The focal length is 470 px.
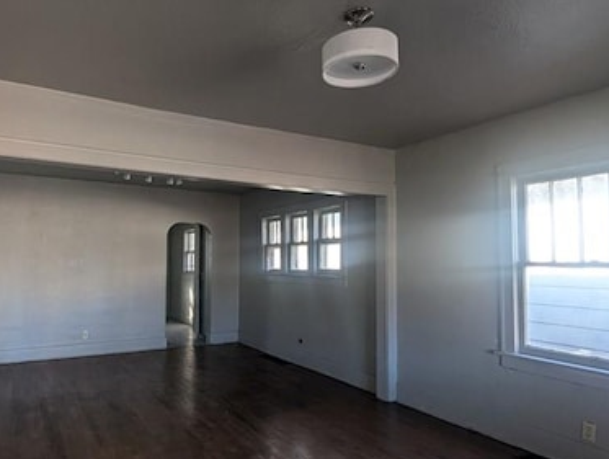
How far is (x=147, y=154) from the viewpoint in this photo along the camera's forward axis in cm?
347

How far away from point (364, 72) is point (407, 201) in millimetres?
2773

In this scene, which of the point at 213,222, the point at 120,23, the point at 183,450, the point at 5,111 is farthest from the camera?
the point at 213,222

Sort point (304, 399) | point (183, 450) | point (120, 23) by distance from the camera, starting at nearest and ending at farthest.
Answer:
point (120, 23) < point (183, 450) < point (304, 399)

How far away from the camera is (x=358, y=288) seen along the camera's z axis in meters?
5.55

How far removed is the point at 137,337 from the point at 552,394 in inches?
209

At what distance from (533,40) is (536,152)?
1316 mm

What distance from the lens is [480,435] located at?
4.02 meters

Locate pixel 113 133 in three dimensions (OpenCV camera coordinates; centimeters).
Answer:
(-141, -71, 332)

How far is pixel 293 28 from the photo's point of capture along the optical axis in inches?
93.6

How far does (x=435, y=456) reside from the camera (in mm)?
3559

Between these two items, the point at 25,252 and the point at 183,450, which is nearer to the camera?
the point at 183,450

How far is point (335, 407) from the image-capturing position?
4.64 meters

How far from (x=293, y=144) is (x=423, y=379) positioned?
2.54 m

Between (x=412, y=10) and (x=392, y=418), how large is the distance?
11.4 ft

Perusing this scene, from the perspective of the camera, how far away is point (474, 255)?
4.18 meters

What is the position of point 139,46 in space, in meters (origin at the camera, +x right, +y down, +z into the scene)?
(-0.92, -1.00, 2.51)

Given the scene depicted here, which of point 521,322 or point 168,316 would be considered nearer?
point 521,322

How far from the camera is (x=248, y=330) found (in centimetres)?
757

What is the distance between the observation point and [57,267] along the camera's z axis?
6120mm

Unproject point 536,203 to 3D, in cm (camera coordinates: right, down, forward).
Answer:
(176, -20, 384)

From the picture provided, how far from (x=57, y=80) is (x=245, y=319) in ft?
17.6

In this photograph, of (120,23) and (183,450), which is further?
(183,450)
